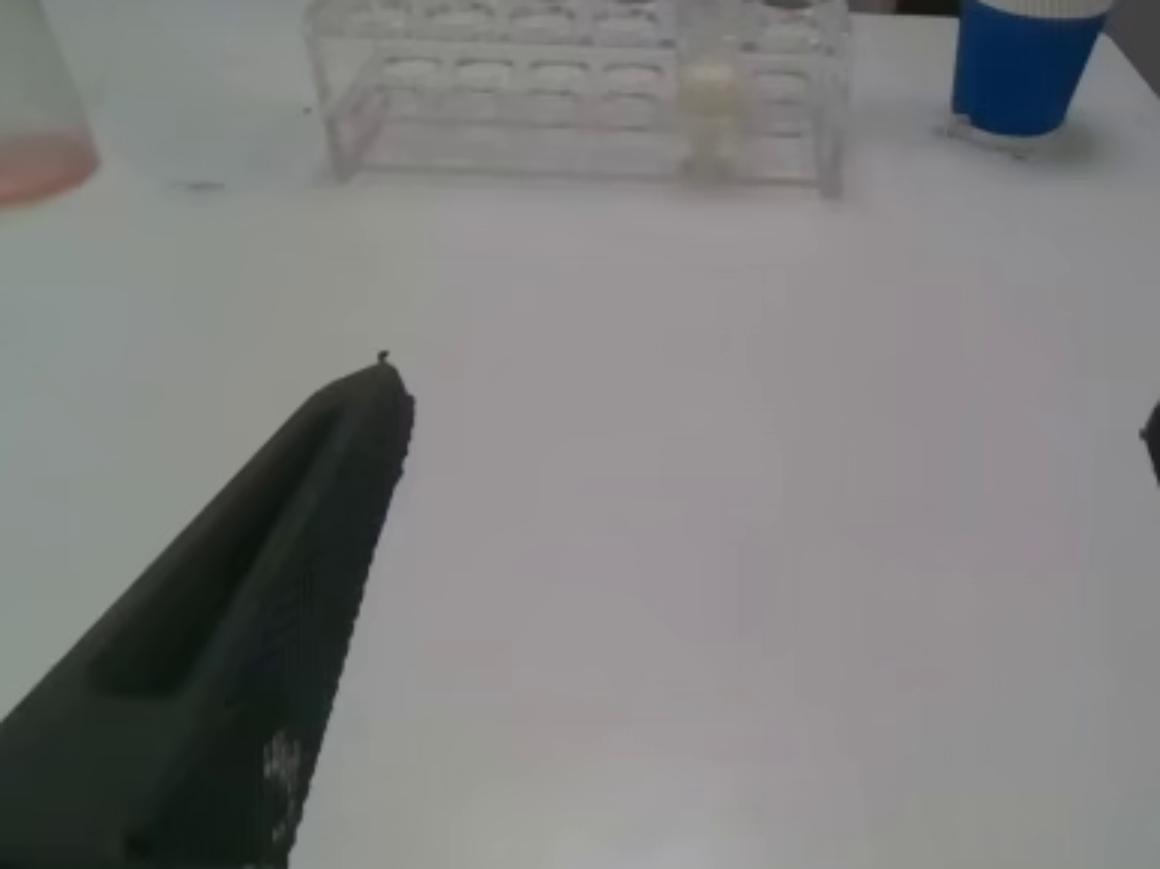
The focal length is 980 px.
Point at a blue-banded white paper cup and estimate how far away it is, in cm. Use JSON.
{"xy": [1035, 10], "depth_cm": 44.7}
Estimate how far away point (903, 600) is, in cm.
28.3
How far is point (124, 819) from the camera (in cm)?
6.3
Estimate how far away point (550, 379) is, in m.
0.353
